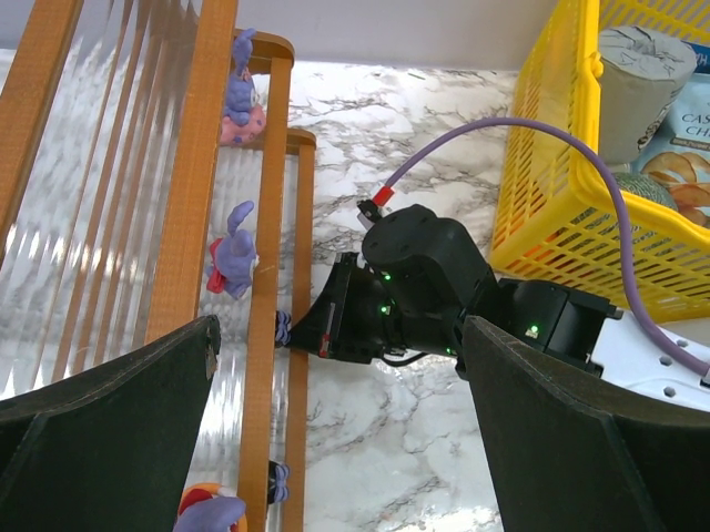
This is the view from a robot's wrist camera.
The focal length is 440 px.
Query: Figure out whether the yellow basket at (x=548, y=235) lies left or right of the hand.
Result: Right.
Query: If the hand keeps moving straight where it points, how far until the fingertips are level with the yellow basket, in mm?
Result: 247 mm.
